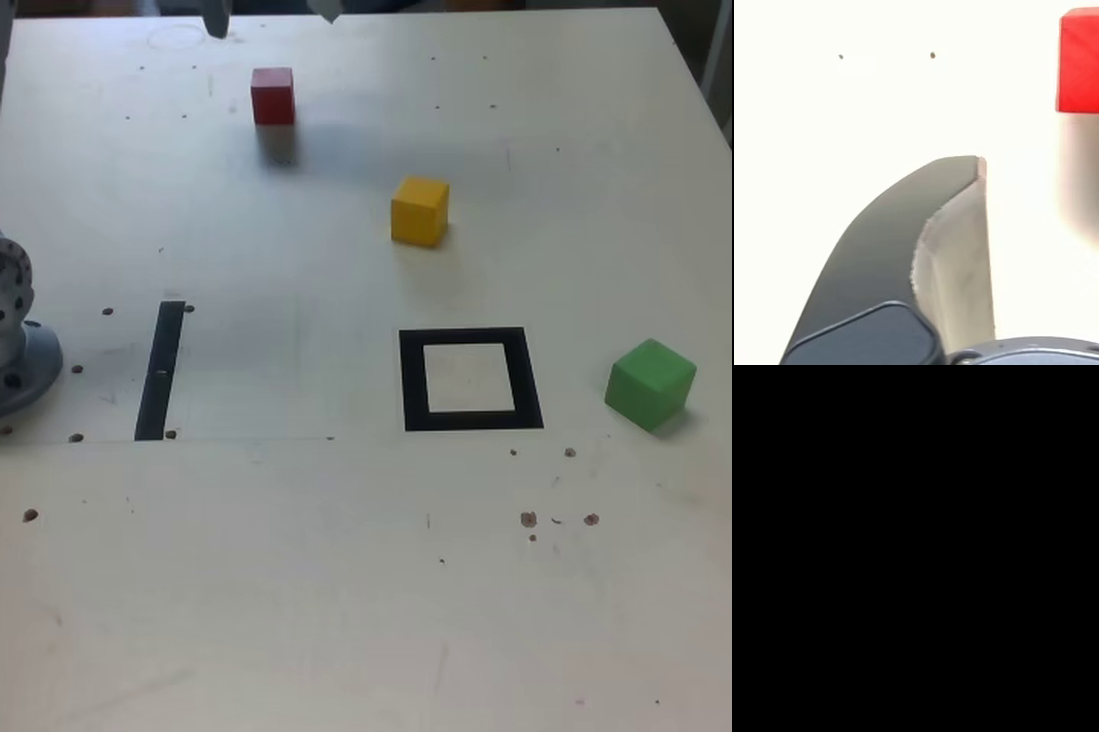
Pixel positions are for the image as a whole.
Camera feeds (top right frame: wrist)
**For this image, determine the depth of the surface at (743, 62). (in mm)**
About 310 mm.

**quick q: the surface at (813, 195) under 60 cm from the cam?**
yes

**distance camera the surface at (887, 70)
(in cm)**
It's roughly 27 cm from the lens.

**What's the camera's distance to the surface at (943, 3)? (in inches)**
The depth is 9 in.

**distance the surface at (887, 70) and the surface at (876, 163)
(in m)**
Approximately 0.06 m.

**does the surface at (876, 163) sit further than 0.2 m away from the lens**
yes

